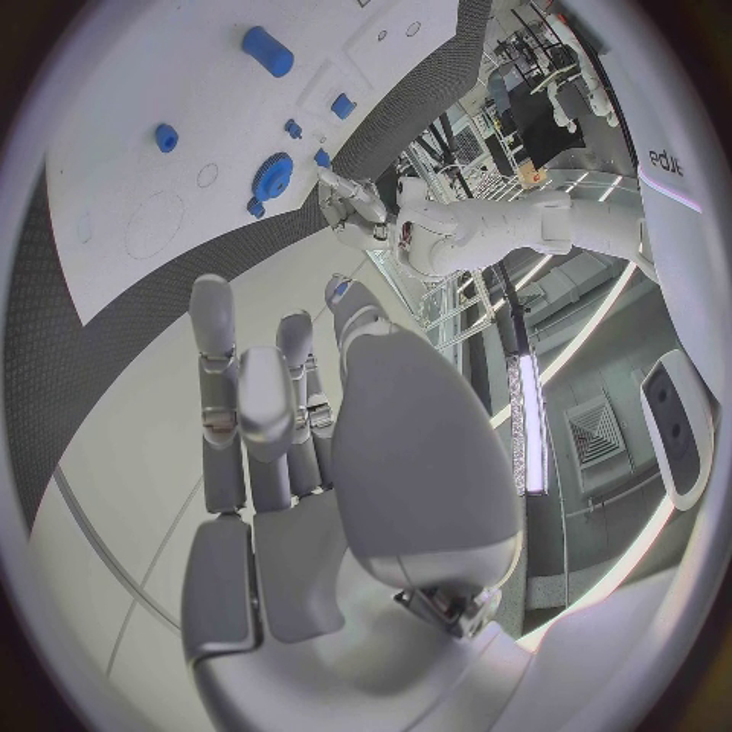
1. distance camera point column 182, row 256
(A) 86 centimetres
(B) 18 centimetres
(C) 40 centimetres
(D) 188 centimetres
(B)
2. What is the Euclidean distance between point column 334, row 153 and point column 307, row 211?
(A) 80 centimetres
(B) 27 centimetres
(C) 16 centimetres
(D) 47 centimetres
(C)
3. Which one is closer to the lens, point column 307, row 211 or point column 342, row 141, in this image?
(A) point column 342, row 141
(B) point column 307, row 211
(A)
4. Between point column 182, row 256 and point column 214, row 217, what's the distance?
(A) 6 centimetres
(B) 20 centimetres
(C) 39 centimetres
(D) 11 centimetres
(A)
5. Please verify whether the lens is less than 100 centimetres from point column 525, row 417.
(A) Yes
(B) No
(A)
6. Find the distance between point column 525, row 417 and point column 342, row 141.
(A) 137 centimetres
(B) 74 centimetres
(B)
